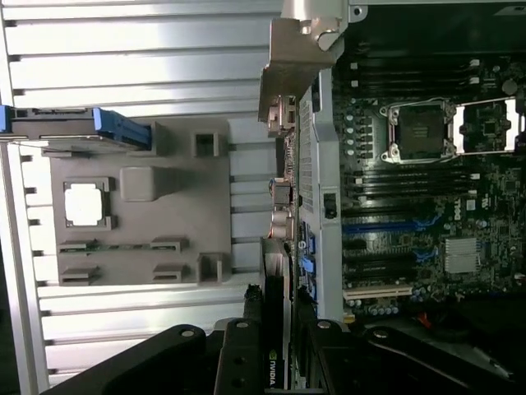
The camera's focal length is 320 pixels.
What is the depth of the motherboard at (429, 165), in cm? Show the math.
Actual span ≈ 30.5 cm
Opposite edges: (429, 59), (429, 300)
Span in the image = 300 − 59 = 241 px
Depth = focal length × actual span ÷ span in the image = 320 × 30.5 ÷ 241 = 40.5 cm
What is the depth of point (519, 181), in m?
0.415
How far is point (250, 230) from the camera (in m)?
0.422
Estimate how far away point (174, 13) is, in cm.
39.2
